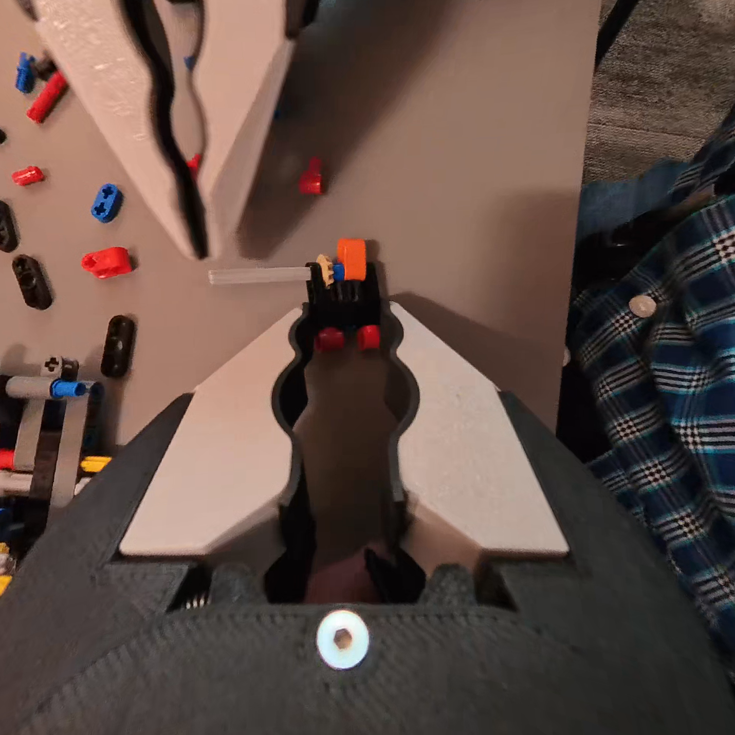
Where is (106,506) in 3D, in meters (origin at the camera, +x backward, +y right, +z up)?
(-0.067, -0.044, -0.023)

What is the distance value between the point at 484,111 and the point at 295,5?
98mm

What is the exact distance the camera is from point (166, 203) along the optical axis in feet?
0.372

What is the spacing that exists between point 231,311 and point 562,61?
0.169 m

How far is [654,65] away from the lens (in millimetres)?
1026

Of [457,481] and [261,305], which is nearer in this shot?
[457,481]

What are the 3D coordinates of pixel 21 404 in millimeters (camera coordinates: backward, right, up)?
(-135, -119, -12)

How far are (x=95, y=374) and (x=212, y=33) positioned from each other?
11.8 cm

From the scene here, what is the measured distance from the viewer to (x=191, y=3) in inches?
6.85

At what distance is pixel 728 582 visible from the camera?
14.7 centimetres

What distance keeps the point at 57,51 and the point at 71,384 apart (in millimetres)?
92

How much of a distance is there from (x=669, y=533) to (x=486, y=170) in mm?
154

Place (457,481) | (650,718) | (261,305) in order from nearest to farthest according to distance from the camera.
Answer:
(650,718)
(457,481)
(261,305)

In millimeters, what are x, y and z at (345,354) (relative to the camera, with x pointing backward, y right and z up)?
(-151, -9, 5)

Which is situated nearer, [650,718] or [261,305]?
[650,718]

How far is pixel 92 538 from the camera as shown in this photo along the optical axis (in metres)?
0.063

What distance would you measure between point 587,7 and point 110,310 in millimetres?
232

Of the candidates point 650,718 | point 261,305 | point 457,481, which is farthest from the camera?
point 261,305

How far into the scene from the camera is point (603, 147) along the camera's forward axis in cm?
99.5

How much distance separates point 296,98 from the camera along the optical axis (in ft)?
0.547

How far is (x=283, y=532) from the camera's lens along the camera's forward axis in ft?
0.238

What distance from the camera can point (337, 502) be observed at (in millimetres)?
143
